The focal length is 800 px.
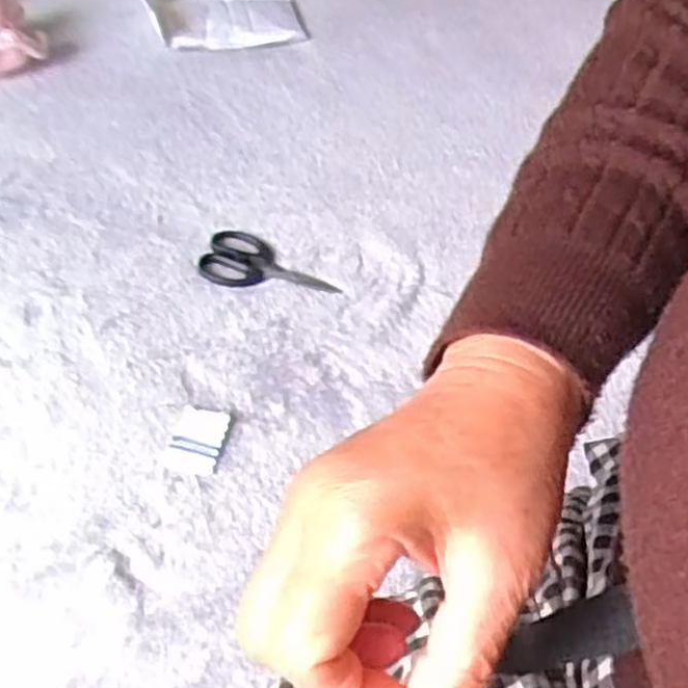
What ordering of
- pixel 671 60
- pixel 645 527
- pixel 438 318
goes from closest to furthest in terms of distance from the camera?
pixel 645 527, pixel 671 60, pixel 438 318

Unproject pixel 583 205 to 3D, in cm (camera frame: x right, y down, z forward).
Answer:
(8.3, -4.8, 28.7)

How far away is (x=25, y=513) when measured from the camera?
49.0cm

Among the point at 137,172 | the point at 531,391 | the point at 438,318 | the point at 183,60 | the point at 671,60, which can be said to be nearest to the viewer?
the point at 531,391

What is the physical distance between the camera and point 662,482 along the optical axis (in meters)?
0.21

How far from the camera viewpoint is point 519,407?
9.50 inches

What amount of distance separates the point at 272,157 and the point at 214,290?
0.604ft

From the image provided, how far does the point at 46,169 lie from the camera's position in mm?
730

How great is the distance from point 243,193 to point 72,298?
7.66 inches

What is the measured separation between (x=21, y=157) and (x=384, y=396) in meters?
0.41

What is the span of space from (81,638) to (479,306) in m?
0.31

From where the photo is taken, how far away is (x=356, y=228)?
71.4cm

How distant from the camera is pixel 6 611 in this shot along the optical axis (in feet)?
1.48

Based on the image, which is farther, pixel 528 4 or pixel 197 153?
pixel 528 4

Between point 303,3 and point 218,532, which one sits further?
point 303,3

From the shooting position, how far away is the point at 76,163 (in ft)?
2.43

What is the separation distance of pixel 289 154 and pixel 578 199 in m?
0.52

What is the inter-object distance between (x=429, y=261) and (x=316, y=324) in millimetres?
120

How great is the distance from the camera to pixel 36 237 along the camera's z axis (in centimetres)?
66.2

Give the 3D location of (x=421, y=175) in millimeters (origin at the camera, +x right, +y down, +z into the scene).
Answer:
(71, -156, 758)

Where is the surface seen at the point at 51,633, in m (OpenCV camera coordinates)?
(-0.167, 0.165, 0.442)

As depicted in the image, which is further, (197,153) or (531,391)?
(197,153)

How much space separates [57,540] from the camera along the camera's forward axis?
479 millimetres
